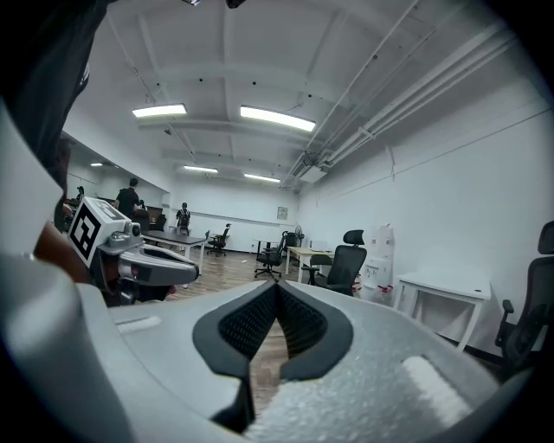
The depth of the point at (390, 227) is 1.56 m.
When the point at (172, 122) and the point at (302, 191) are compared by distance to the camera, the closer is the point at (172, 122).
distance from the point at (302, 253) to the point at (325, 144) is roughly 2.44 m
Weighing the point at (362, 170) against the point at (325, 144) for camera distance, the nearer is the point at (362, 170).
Along the camera's viewing axis, the point at (302, 253) is 2.51 m out.
The image puts the point at (201, 173) at a depth of 4.96 m.
The point at (390, 227) lies at a distance from the point at (362, 170) of about 1.32 m.
